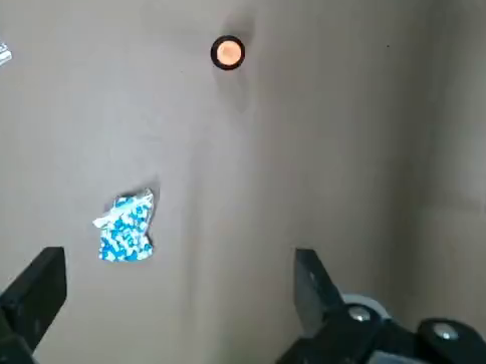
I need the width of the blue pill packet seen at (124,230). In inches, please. 3.5 inches
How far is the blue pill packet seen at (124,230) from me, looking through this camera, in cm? 59.9 centimeters
